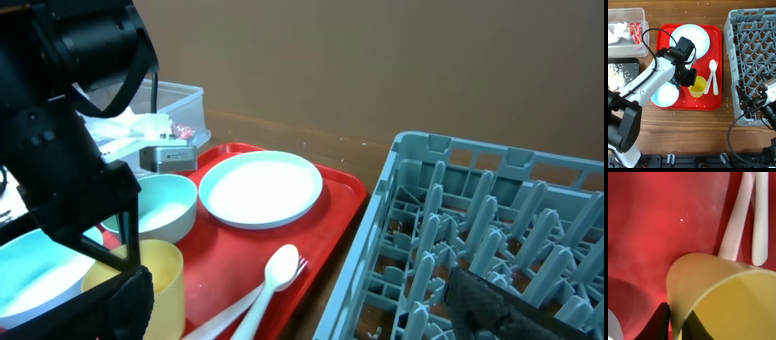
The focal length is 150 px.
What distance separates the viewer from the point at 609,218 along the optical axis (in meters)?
0.115

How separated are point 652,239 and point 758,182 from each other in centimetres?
10.6

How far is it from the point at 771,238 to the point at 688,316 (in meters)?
0.142

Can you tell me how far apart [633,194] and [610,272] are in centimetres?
7.1

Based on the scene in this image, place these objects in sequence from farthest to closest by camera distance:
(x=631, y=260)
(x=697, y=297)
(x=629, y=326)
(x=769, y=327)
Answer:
1. (x=629, y=326)
2. (x=631, y=260)
3. (x=769, y=327)
4. (x=697, y=297)

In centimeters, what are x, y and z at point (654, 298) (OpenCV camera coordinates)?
(-4.0, 4.5, 15.5)

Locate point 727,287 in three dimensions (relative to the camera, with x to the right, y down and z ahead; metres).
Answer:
(0.032, 0.029, 0.141)

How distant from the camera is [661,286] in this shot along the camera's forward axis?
0.153m

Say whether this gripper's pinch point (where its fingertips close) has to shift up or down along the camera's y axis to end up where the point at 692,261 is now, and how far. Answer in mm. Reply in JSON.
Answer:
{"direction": "up", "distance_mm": 29}

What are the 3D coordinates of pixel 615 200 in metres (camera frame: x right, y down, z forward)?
(-0.060, -0.044, 0.112)

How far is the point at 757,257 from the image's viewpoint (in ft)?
0.578

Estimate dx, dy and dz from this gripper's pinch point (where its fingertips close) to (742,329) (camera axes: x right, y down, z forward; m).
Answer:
(0.050, 0.023, 0.027)

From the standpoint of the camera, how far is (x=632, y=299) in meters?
0.147

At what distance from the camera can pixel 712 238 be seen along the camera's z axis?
15.5 centimetres

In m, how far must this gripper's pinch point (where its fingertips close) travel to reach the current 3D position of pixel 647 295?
0.067

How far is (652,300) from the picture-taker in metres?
0.155

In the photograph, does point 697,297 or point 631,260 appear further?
point 631,260

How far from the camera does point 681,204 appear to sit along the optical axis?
0.434ft

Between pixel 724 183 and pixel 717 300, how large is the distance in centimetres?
10.7

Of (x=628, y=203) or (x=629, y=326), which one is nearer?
(x=628, y=203)

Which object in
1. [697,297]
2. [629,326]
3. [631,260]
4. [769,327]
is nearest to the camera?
[697,297]

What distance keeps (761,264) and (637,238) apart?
141mm

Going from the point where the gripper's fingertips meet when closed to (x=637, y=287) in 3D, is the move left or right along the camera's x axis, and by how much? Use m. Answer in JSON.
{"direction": "left", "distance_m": 0.043}

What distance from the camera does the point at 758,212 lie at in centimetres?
15.1

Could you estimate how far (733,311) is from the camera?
0.434ft

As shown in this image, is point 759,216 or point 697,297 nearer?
point 697,297

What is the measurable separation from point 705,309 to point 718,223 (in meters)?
0.083
